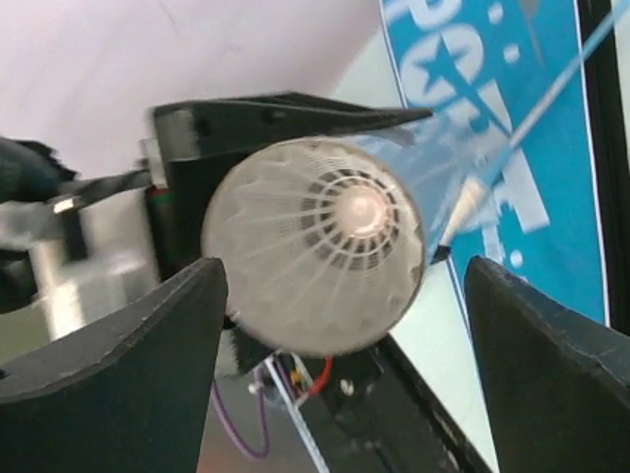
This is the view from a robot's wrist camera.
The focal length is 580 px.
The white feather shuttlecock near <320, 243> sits 18.7 centimeters from the camera.
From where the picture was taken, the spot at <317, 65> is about 81.9 centimeters away.
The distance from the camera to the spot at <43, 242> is 17.6 centimeters.
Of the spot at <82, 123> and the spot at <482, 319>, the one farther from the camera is the spot at <82, 123>.
